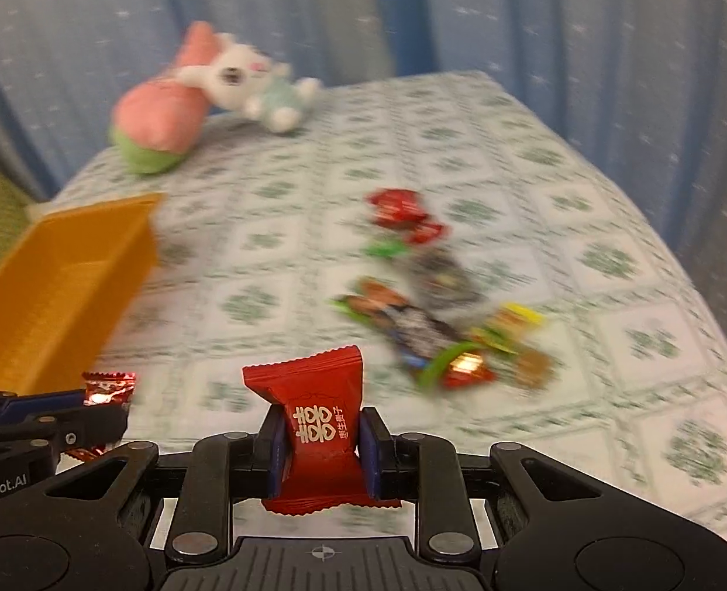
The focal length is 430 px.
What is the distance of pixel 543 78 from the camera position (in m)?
0.758

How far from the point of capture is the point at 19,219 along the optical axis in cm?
105.8

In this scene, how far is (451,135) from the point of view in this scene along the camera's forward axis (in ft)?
1.701

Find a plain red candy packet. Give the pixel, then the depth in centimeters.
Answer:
[309, 393], 13.9 centimeters

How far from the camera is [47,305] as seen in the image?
412 mm

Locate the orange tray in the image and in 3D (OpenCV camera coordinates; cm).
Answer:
[54,282], at (-37.7, -2.0, 43.9)

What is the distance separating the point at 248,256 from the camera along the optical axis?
1.323 feet

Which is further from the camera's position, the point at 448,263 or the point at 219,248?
the point at 219,248

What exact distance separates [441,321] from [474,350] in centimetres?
3.4

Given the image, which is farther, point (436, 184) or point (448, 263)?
point (436, 184)

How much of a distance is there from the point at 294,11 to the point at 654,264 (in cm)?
79.2

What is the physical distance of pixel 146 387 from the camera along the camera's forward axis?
1.009ft

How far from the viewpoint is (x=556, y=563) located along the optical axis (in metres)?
0.050

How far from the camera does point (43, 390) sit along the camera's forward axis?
253 mm

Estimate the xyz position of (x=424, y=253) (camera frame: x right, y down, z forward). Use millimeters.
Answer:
(47, -33, 338)

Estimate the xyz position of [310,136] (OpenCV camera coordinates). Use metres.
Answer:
(-0.072, -0.224, 0.585)

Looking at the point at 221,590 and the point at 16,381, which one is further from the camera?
the point at 16,381

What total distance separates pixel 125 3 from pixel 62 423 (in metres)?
1.026

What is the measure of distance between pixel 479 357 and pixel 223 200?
0.358 metres

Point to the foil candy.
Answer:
(107, 385)
